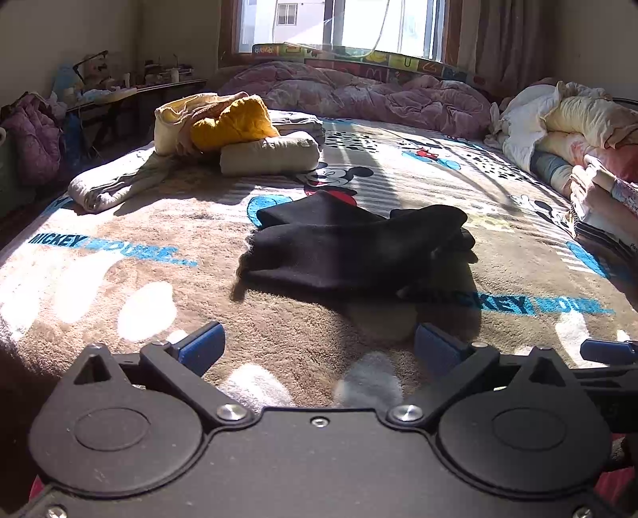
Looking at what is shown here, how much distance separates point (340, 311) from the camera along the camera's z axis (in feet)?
0.89

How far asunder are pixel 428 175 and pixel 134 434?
0.70 metres

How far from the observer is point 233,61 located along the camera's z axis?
1.54 metres

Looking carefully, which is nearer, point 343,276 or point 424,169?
point 343,276

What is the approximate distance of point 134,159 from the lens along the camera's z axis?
0.54 meters

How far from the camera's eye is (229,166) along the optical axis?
0.54 m

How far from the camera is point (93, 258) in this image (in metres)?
0.30

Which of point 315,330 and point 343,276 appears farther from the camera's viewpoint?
point 343,276

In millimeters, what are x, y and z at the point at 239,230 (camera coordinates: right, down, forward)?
(-105, -33, 376)

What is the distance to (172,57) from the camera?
151.2cm

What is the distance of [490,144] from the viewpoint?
1.21 m

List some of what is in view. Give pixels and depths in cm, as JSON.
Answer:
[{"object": "yellow garment", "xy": [231, 119], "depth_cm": 53.0}, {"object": "light cloth", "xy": [116, 183], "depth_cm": 44.8}, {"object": "pink quilt", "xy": [359, 95], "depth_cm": 137.9}, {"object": "folded cream roll", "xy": [271, 155], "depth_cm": 54.3}, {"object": "black garment", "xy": [351, 247], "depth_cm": 31.4}, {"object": "Mickey Mouse blanket", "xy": [159, 302], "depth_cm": 25.8}]

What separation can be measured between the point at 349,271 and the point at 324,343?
0.08 m

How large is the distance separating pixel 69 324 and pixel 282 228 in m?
0.26

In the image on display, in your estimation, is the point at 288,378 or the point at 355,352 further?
the point at 355,352

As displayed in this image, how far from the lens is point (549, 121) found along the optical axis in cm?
75.9

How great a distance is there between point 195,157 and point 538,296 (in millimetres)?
663

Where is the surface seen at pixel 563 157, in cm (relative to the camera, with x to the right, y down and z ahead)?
(84.6, -34.5, 73.0)
